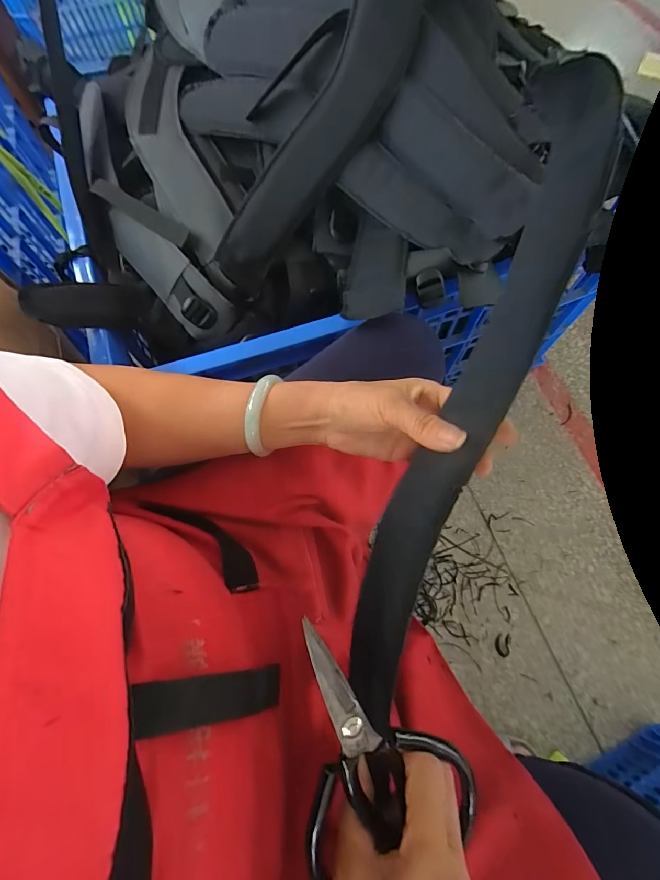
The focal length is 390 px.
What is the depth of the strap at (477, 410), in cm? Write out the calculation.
Edges: (597, 55), (370, 718)
Real span ≈ 43.8 cm
Apparent span = √((597 - 370)² + (718 - 55)²) = 701 px
Distance = focal length × real span / apparent span = 390 × 43.8 / 701 = 24.4 cm
